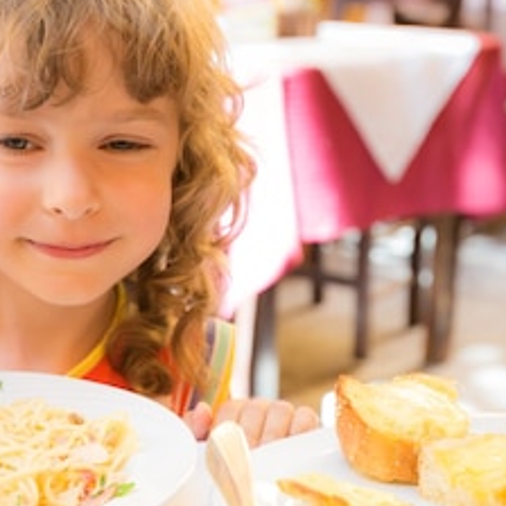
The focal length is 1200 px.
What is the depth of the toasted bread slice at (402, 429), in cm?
98.0
